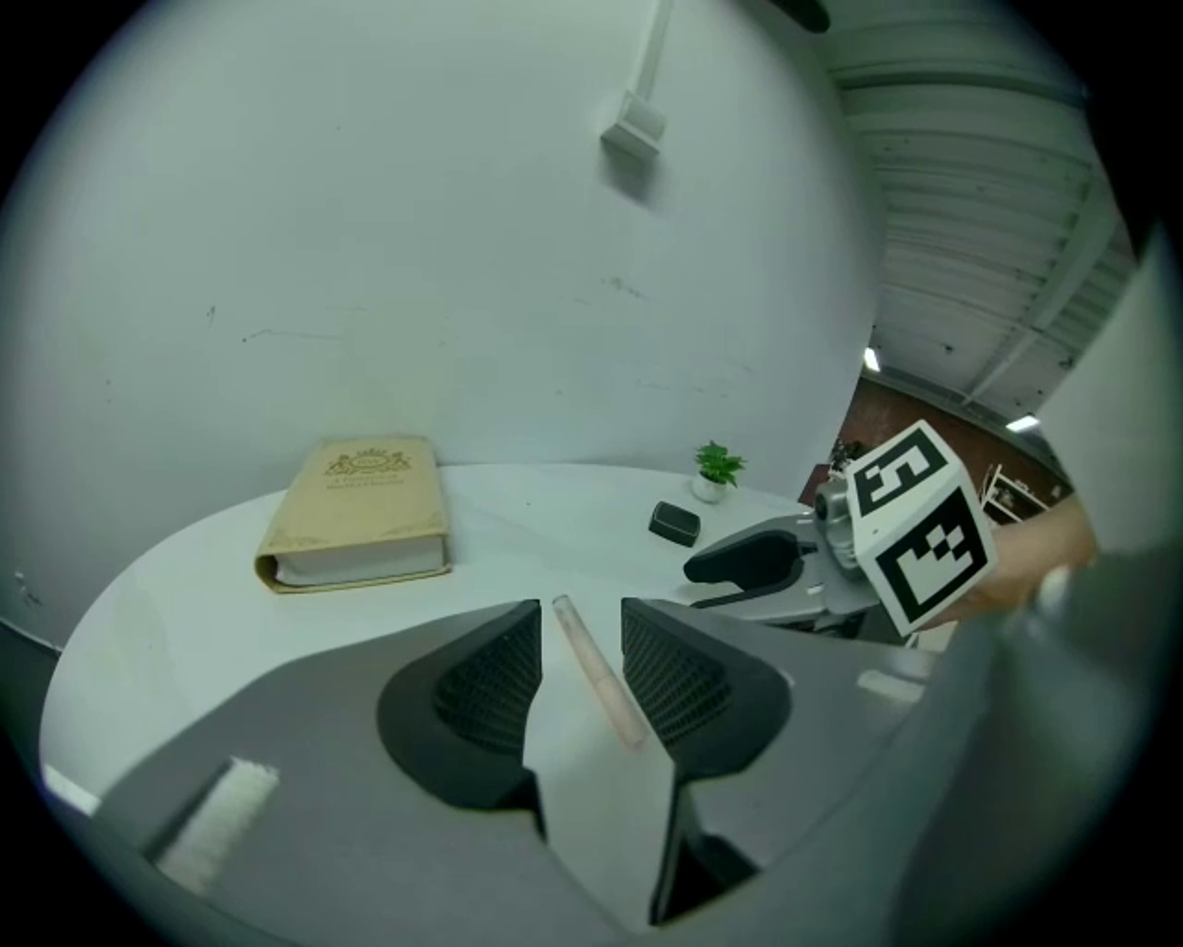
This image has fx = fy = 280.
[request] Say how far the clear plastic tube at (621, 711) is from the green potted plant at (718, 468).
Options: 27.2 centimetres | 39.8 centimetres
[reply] 39.8 centimetres
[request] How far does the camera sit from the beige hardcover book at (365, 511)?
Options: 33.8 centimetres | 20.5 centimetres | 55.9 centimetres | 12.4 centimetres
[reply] 20.5 centimetres
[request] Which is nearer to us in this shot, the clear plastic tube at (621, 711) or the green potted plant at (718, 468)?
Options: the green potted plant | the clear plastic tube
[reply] the clear plastic tube
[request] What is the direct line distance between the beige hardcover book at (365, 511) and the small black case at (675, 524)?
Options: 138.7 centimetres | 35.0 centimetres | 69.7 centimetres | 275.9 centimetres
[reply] 35.0 centimetres
